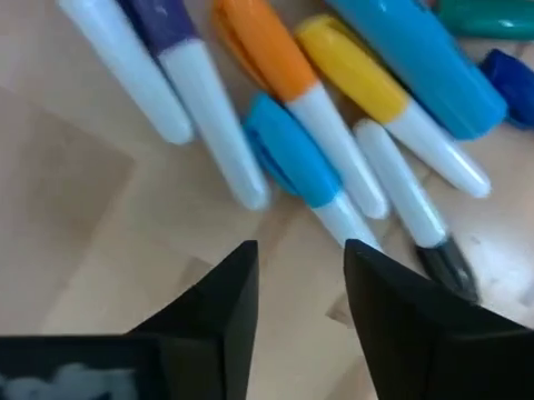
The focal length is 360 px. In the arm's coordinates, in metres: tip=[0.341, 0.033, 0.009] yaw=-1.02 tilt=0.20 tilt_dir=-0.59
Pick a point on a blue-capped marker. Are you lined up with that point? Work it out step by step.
Blue-capped marker: at (293, 167)
Spot straight below the gripper: (296, 239)
Error right in the image ≈ -0.004 m
Error up in the image ≈ 0.027 m
Image right, in the arm's axes = (cos(yaw), sin(yaw)) = (cos(-1.02), sin(-1.02)) = (0.523, -0.852)
Image up, in the arm's axes = (-sin(yaw), cos(yaw)) = (0.852, 0.523)
Move = error right * image right + error up * image up = -0.004 * (0.523, -0.852) + 0.027 * (0.852, 0.523) = (0.021, 0.018) m
Target = tip + move = (0.341, 0.033) + (0.021, 0.018) = (0.362, 0.051) m
Length of the move = sqrt(0.021^2 + 0.018^2) = 0.028 m
Lined up (within 0.02 m)? 0.028 >= 0.02, so no
